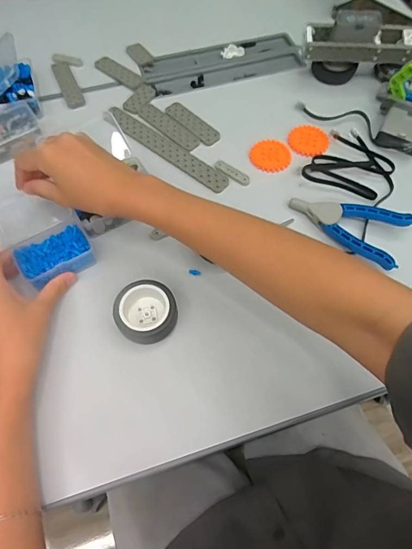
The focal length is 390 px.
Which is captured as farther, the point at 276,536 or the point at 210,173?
the point at 210,173

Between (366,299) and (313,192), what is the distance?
230 mm

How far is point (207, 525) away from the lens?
0.42m

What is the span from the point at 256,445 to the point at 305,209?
30.9 cm

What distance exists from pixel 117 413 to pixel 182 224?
180 mm

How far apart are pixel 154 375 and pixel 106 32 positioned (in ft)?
2.06

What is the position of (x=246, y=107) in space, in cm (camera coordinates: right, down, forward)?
(5.5, -22.5, 53.3)

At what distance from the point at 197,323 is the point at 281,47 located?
46.6 cm

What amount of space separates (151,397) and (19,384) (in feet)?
0.37

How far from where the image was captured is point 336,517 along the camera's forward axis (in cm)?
35.4

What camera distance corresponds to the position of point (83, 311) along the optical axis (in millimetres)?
402

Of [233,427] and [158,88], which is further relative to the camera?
[158,88]

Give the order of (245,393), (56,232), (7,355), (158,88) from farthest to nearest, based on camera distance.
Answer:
(158,88), (56,232), (245,393), (7,355)

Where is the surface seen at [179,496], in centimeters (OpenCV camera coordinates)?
(-3.0, 25.5, 45.3)

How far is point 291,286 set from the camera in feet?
0.97

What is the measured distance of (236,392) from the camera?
0.37 metres

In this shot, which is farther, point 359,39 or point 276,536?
point 359,39

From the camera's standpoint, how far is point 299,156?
0.49 m

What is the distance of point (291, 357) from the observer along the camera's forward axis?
0.38 meters

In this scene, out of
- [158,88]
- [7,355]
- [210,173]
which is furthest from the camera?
[158,88]

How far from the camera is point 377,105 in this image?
0.53 meters

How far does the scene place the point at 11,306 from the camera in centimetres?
34.8

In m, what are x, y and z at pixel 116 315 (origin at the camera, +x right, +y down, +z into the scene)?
(-0.085, 0.039, 0.377)
